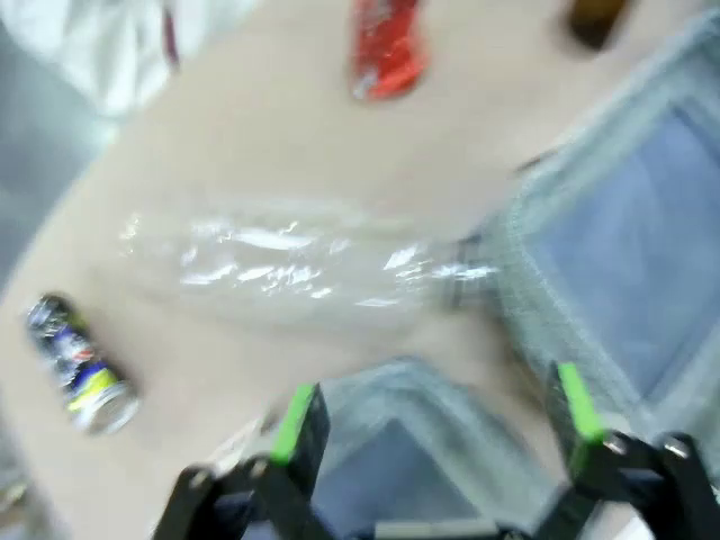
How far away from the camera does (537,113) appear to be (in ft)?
0.965

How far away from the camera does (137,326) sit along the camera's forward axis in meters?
0.322

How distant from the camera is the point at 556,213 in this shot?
26.7 cm

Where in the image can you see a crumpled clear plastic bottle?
(304, 263)

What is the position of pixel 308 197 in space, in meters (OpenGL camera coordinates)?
(-0.040, 0.062, -0.314)

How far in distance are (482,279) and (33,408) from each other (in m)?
0.474

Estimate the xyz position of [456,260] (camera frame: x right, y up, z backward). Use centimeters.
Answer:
(6.9, 1.1, -28.9)

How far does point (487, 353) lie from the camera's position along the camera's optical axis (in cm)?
27.6

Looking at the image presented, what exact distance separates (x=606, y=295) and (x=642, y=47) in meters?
0.260

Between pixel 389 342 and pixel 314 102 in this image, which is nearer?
pixel 389 342

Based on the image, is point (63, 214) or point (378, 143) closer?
point (378, 143)

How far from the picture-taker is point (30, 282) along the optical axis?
1.170ft

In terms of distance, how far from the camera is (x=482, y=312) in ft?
0.921

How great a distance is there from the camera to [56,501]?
0.306 meters

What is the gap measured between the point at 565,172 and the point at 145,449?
40.2 centimetres

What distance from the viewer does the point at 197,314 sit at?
31.4 centimetres

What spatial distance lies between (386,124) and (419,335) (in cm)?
16.8

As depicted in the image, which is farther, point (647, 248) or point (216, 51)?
point (216, 51)
